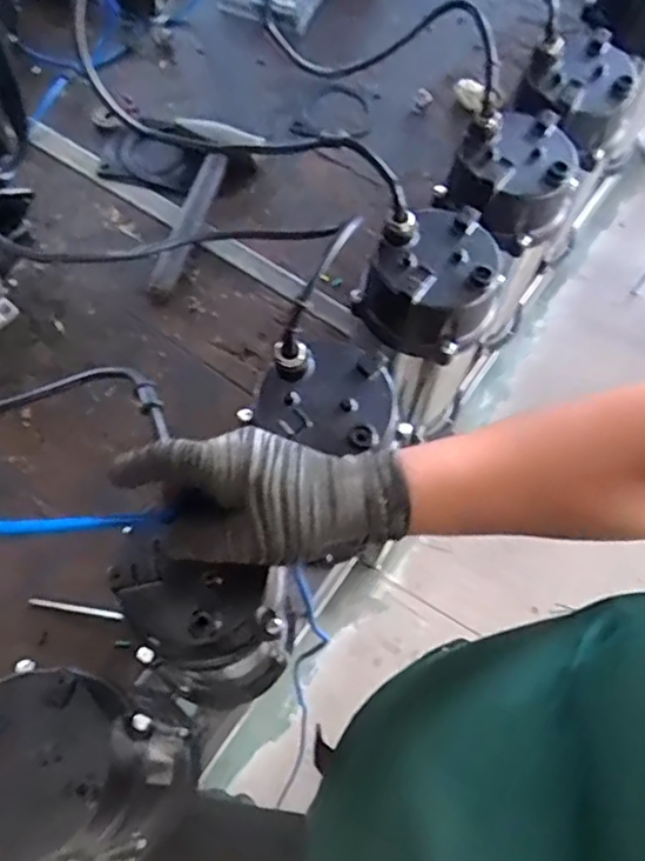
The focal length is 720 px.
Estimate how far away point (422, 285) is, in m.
0.614
